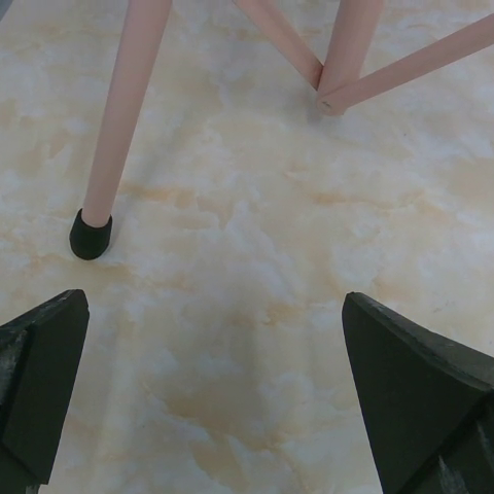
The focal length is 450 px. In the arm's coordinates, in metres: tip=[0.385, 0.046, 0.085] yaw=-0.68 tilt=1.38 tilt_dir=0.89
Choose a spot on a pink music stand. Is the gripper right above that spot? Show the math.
Pink music stand: at (339, 82)
Where the gripper would land: (213, 359)
Offset right in the image: about 0.065 m
Offset up in the image: about 0.127 m
Image right, in the arm's axes = (cos(yaw), sin(yaw)) = (cos(-0.68), sin(-0.68)) = (0.778, -0.629)
Image up, in the arm's axes = (-sin(yaw), cos(yaw)) = (0.629, 0.778)
Move = offset right * image right + offset up * image up = 0.065 * (0.778, -0.629) + 0.127 * (0.629, 0.778) = (0.130, 0.058) m
Goal = tip + move = (0.385, 0.046) + (0.130, 0.058) = (0.515, 0.104) m
Length of the move = sqrt(0.130^2 + 0.058^2) = 0.142 m
Lined up (within 0.02 m)? 0.142 >= 0.02, so no
